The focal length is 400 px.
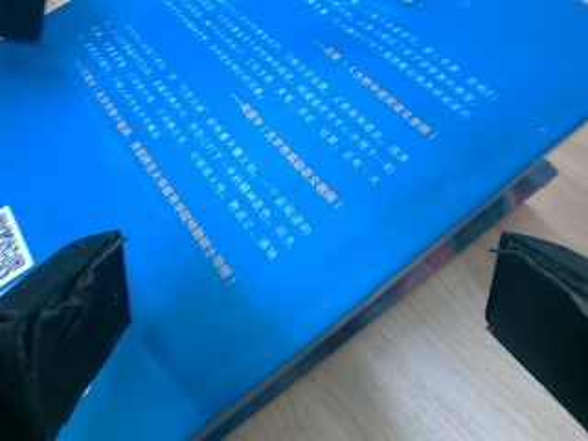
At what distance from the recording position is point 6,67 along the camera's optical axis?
0.167 m

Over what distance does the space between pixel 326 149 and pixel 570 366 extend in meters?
0.074

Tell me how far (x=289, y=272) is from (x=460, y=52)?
100mm

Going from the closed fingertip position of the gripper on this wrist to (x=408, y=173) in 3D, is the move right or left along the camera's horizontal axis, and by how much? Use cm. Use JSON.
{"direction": "right", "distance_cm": 2.9}

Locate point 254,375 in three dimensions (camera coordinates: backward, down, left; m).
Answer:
(-0.091, 0.036, 0.009)

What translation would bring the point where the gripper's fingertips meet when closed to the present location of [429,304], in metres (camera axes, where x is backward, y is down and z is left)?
(-0.087, 0.033, -0.064)

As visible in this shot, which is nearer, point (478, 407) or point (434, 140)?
point (434, 140)

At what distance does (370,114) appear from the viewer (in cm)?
12.4

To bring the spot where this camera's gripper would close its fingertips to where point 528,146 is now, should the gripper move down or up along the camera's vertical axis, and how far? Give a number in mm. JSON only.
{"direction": "up", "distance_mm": 31}

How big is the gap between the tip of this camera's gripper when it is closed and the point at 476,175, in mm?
57

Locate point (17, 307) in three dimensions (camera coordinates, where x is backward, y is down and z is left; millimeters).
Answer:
(-58, 13, 42)

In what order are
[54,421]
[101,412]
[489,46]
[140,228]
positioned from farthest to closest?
[489,46], [140,228], [101,412], [54,421]

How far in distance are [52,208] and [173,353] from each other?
6.7cm

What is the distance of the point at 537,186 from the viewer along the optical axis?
19.1cm

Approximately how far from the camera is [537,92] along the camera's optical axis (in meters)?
0.130

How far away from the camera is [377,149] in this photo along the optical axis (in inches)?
4.48

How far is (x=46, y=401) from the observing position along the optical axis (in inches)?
2.34

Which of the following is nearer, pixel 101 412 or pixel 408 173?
pixel 101 412

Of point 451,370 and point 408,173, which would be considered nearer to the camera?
point 408,173

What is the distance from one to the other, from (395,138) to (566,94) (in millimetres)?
62

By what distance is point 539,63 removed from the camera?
0.419 feet

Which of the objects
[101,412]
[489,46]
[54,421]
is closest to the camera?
[54,421]

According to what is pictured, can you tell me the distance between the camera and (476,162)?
0.405 feet

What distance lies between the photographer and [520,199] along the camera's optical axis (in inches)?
7.45

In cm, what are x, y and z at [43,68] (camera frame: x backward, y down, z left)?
(-16.3, -6.5, 10.7)
